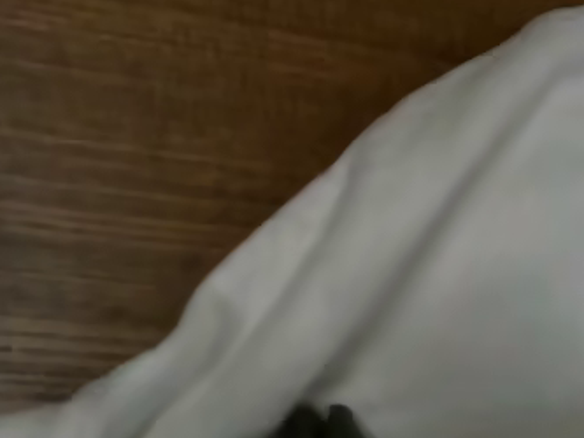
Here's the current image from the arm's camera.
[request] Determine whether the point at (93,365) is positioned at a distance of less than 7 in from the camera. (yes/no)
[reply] Yes.
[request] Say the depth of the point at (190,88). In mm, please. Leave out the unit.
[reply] 125
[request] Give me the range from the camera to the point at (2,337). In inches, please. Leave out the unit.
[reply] 4.0
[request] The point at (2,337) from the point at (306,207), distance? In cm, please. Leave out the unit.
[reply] 6.1
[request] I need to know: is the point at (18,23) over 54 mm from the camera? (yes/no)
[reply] Yes.
